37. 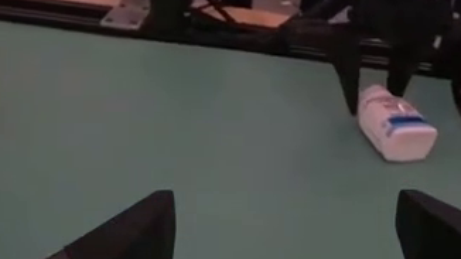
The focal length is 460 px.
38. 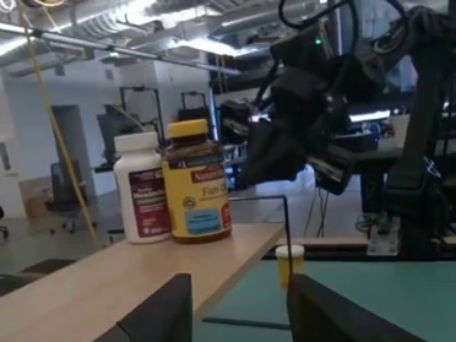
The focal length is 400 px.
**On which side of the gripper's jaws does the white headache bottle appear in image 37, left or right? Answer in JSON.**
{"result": "right"}

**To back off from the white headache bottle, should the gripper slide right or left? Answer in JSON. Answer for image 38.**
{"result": "right"}

